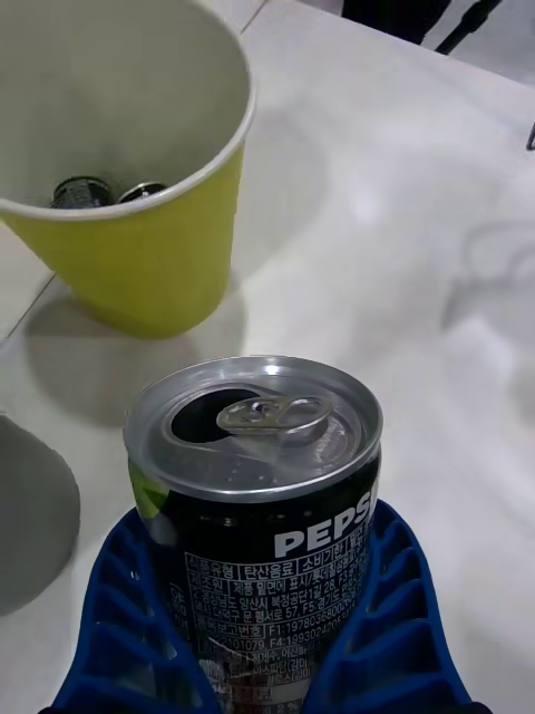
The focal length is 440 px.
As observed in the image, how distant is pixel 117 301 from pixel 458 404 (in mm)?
344

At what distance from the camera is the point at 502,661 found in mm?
368

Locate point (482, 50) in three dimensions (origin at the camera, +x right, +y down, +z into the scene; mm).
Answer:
(834, -1190, 1674)

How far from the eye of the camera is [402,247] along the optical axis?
0.510 meters

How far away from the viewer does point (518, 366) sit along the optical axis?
18.31 inches

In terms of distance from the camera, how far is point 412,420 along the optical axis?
0.438 metres

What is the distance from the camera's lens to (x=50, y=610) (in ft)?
1.198

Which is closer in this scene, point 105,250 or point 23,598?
point 105,250

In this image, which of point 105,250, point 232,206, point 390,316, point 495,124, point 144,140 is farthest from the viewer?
point 495,124

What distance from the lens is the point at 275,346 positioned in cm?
45.9

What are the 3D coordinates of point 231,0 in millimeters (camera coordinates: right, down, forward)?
(-52, -537, 649)

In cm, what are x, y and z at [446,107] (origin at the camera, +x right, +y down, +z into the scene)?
(24.7, -34.4, 59.3)

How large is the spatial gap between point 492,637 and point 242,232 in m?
0.465

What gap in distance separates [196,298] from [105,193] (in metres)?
0.128

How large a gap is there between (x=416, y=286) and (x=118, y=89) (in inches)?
13.81

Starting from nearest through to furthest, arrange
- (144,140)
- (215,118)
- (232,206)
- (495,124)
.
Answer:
(232,206) → (215,118) → (144,140) → (495,124)

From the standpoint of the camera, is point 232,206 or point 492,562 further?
point 492,562

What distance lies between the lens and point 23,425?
418mm

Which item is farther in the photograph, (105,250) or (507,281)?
(507,281)

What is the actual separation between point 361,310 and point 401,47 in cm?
44.0

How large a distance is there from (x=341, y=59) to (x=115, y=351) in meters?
0.520

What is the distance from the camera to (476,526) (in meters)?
0.406

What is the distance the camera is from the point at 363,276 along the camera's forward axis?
0.494m
